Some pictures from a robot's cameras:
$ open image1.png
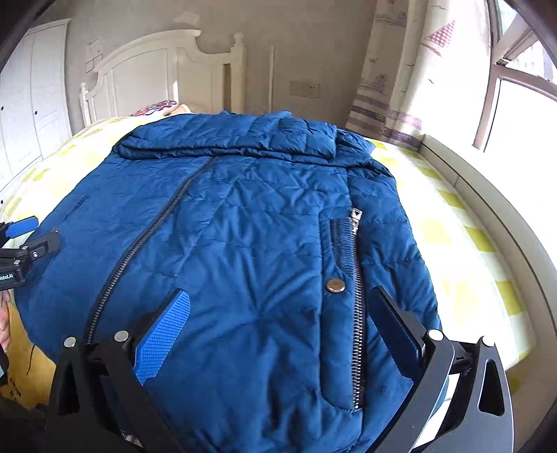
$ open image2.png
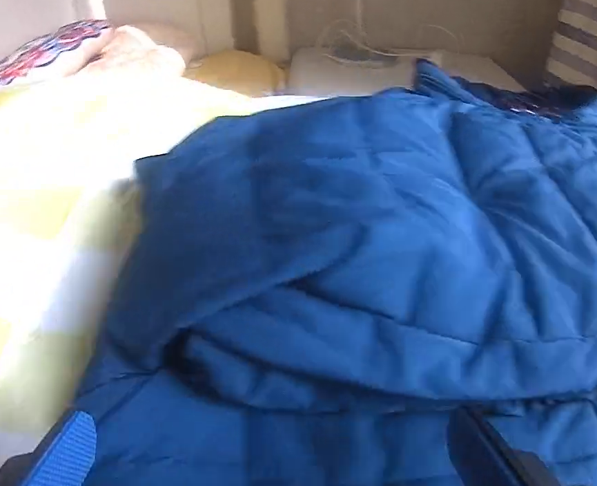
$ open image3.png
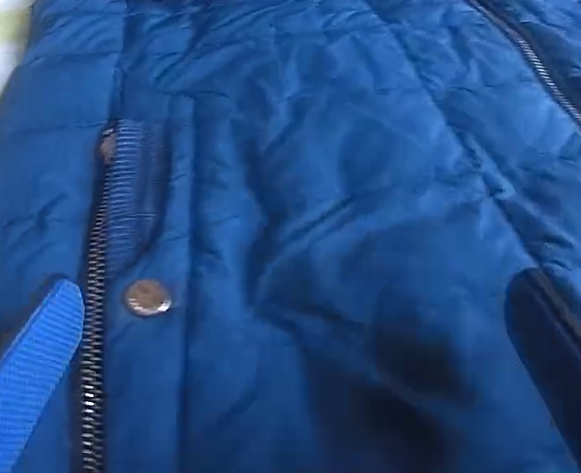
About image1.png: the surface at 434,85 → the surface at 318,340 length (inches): 24.8
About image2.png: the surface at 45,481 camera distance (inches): 2.7
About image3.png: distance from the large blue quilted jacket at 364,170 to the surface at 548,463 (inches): 4.6
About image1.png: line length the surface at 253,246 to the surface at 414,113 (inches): 22.6
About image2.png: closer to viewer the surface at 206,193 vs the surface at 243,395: surface at 243,395
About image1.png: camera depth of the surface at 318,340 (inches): 4.6
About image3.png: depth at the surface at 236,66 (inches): 9.2
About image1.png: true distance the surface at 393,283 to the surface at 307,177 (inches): 6.3
